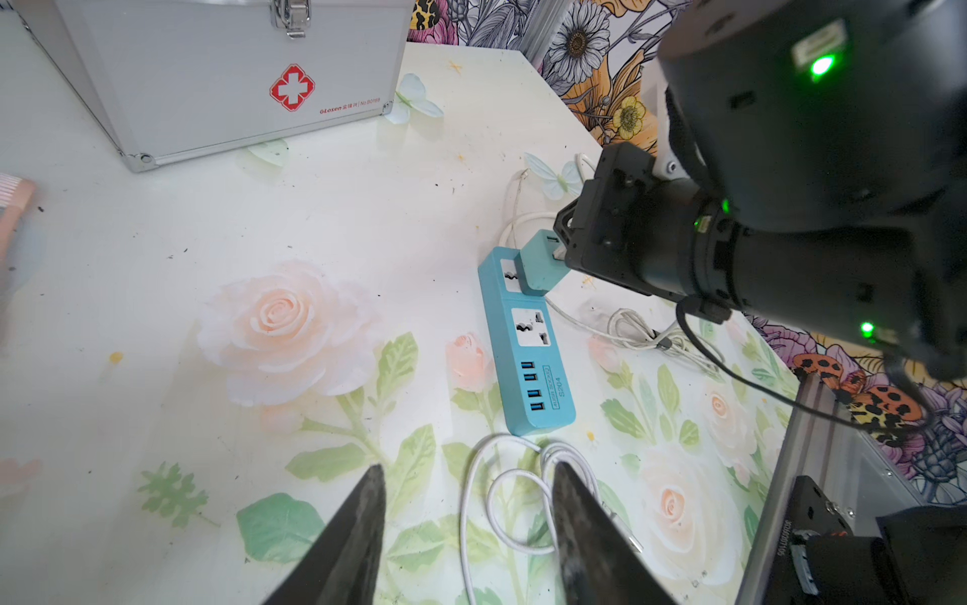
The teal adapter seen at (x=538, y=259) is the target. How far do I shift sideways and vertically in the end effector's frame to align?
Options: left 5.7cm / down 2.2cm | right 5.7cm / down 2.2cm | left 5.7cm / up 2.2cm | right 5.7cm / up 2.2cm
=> right 5.7cm / down 2.2cm
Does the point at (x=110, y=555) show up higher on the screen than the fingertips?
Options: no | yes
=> no
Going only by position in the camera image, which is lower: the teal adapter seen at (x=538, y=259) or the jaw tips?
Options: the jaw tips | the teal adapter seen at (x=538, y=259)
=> the jaw tips
